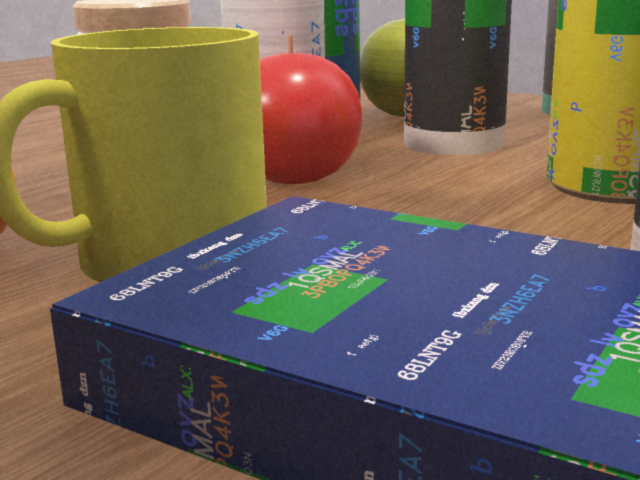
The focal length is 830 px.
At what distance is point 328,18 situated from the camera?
0.570 meters

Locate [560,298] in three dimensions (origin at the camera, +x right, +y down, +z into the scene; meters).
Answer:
(0.068, 0.017, 0.235)

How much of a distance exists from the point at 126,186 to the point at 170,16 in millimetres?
146

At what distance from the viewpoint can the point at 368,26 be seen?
3.245 m

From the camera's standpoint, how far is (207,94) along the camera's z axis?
316mm

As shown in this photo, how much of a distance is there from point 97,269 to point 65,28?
3.051 meters

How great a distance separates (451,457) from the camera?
7.02 inches

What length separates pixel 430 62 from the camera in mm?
520

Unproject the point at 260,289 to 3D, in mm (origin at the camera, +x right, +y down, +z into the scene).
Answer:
(-18, 15, 247)

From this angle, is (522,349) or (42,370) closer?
(522,349)

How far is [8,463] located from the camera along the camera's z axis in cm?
22.3

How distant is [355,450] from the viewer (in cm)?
19.3

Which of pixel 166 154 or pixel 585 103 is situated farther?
pixel 585 103

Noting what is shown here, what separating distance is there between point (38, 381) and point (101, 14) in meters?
0.224

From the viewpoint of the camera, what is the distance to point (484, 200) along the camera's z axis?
0.439 metres

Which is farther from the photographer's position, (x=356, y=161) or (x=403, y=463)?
(x=356, y=161)

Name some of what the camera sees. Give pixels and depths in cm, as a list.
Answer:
- mug [145, 141]: 31.4 cm

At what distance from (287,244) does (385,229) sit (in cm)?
3.7
